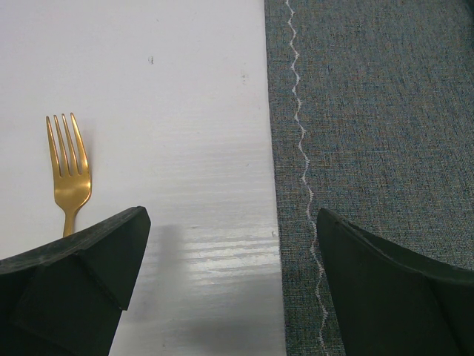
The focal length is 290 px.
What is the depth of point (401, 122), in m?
0.204
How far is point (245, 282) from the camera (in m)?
0.175
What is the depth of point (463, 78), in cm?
21.3
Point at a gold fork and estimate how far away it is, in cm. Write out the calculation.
Location: (71, 177)
Endpoints: (53, 176), (89, 172)
Size in pixels = √((89 - 53)² + (176 - 172)²) = 36 px
Actual size ≈ 2.5 cm
Distance from the camera = focal length · actual size / size in pixels = 290 · 2.5 / 36 = 20.1 cm
